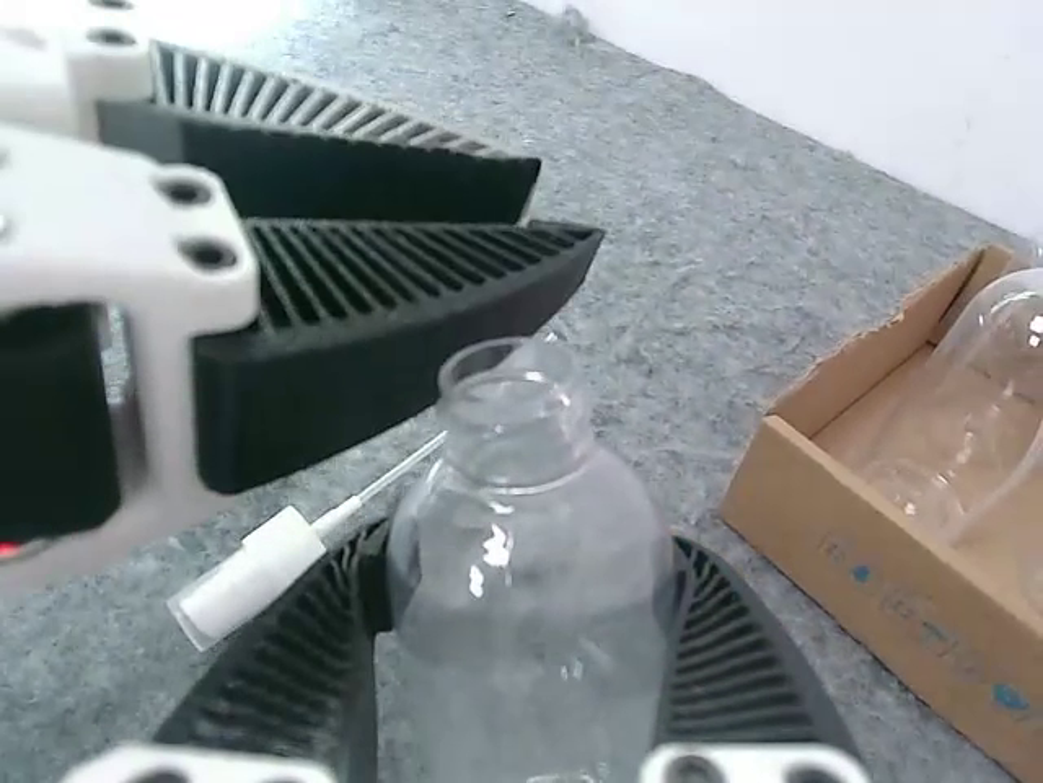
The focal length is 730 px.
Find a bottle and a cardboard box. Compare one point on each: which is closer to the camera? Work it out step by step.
Bottle: pixel (530, 547), depth ~ 11.1 cm
Cardboard box: pixel (942, 612), depth ~ 19.7 cm
Comparison: 11.1 < 19.7
Answer: bottle
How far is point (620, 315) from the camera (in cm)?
32.3
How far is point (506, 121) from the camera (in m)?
0.430
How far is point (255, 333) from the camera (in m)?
0.077
